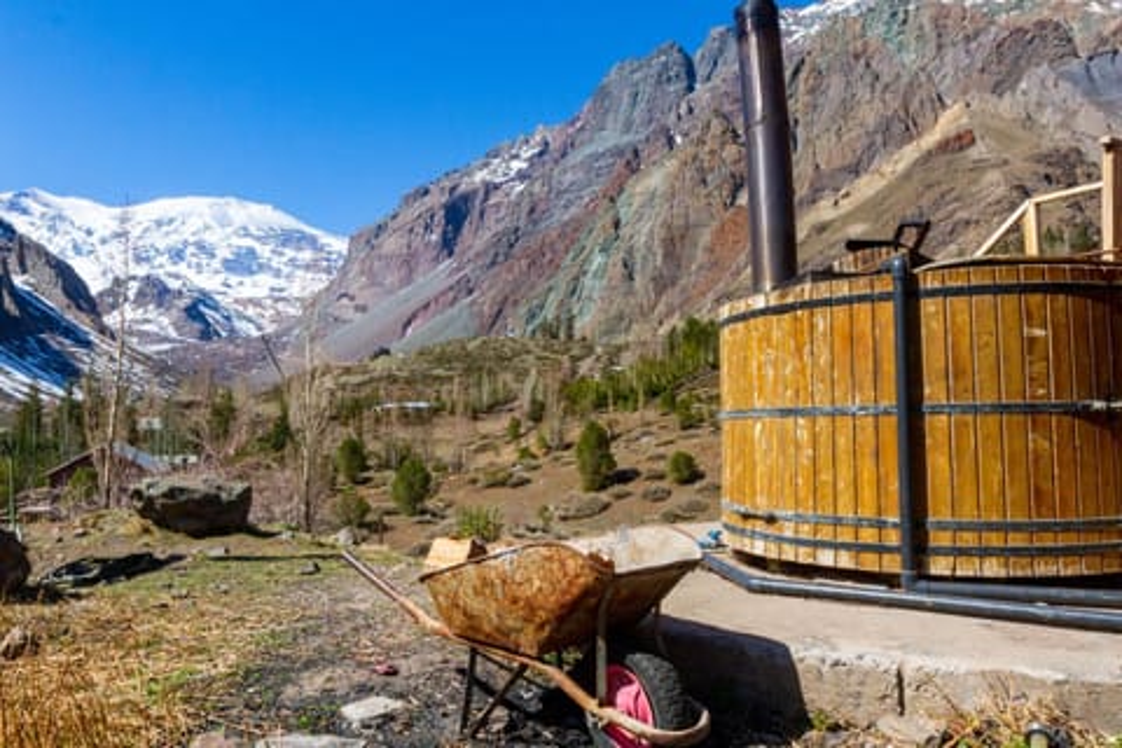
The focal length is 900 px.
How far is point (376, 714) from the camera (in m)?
4.266
